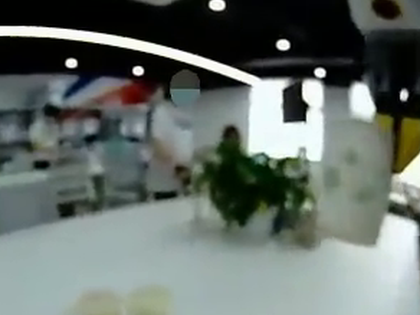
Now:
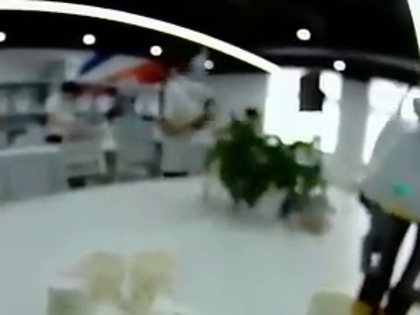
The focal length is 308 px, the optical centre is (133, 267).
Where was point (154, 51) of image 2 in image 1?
[136, 71]
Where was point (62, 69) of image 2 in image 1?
[46, 94]
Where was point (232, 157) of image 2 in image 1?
[222, 180]
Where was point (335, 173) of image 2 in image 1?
[323, 183]
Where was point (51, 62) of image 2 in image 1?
[35, 87]
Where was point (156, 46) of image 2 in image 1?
[137, 66]
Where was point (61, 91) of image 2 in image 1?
[45, 116]
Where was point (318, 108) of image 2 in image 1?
[302, 119]
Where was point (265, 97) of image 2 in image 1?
[248, 110]
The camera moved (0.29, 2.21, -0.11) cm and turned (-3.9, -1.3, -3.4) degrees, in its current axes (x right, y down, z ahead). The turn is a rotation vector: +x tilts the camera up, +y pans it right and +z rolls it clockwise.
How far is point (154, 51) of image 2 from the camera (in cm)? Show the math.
Match in image 1: (136, 71)
Lens distortion: too large to triangulate
Estimated depth ≈ 496.6 cm
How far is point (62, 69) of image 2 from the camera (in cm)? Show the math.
Match in image 1: (46, 94)
Lens distortion: too large to triangulate
Estimated depth ≈ 436.2 cm
